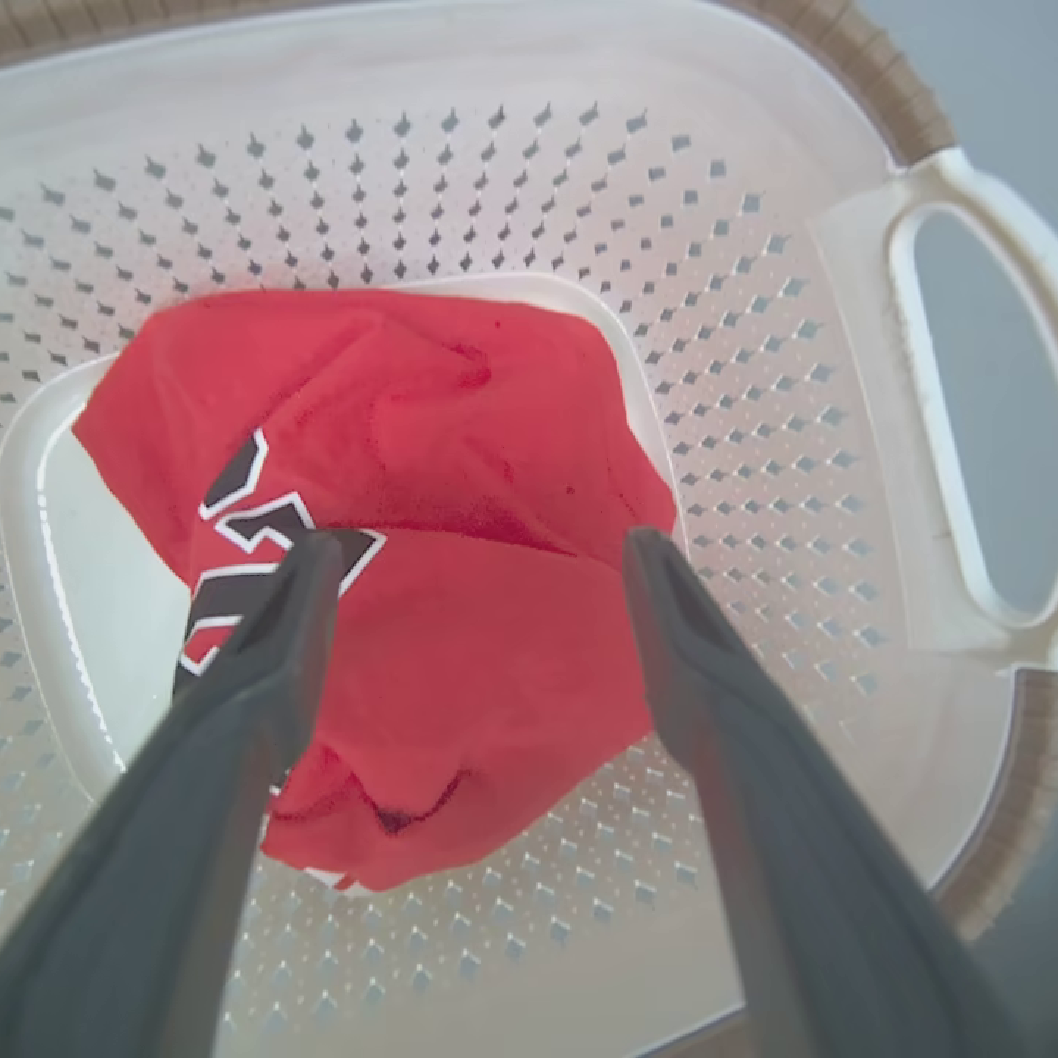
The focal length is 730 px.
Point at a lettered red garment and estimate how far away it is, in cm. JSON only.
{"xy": [409, 416], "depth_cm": 25.0}
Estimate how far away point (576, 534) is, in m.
0.269
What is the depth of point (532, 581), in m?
0.226
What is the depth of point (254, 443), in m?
0.235
